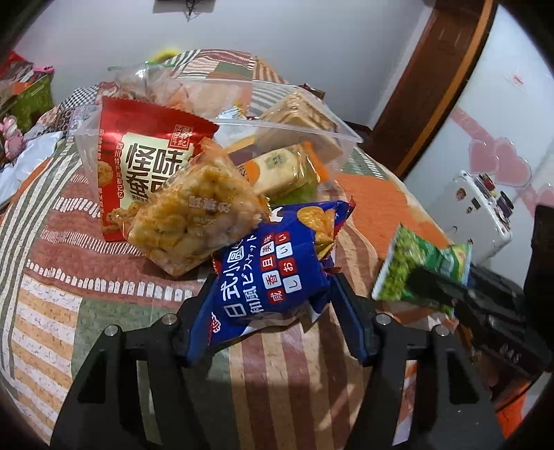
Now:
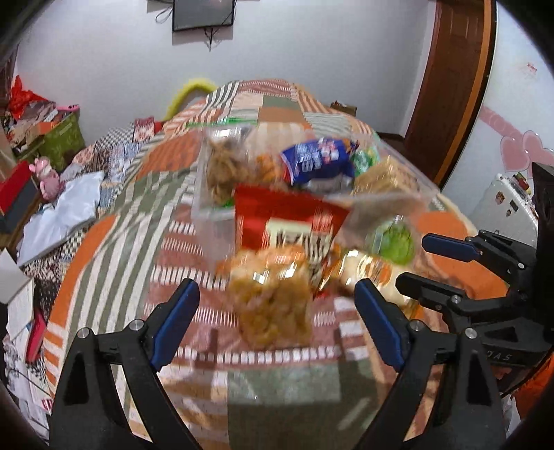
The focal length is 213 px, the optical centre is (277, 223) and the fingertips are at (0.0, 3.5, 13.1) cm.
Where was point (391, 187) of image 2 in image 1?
[289, 117]
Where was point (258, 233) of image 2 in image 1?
[114, 148]
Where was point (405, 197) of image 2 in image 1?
[306, 131]
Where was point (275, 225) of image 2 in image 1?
[130, 139]
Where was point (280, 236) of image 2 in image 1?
[133, 150]
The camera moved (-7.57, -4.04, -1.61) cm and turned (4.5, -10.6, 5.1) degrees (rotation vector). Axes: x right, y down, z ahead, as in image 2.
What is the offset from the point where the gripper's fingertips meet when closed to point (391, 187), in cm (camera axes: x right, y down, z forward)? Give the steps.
Same point in image 1: (289, 117)
Lens distortion: too large to triangulate
Estimated depth ~ 18.0 cm
Right of the camera ~ 10.8 cm
Down from the camera ~ -3.5 cm
From the fingertips = (right, down, depth) - fingertips = (10.8, -3.5, 18.0) - (0.0, 3.5, 13.1) = (10.8, -7.0, 4.9) cm
Between the fingers? no
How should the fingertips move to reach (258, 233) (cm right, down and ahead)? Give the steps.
Same point in image 1: (114, 148)
Lens distortion: too large to triangulate
Estimated depth ~ 13.9 cm
Right of the camera = (x - centre x) * depth / focal length = (258 - 277) * 13.9 / 213 = -1.2 cm
Down from the camera = (y - centre y) * depth / focal length = (233 - 223) * 13.9 / 213 = 0.7 cm
From the fingertips = (right, down, depth) - fingertips = (-1.2, 0.7, 13.9) - (0.0, 3.5, 13.1) = (-1.2, -2.8, 0.8) cm
Between the fingers? no
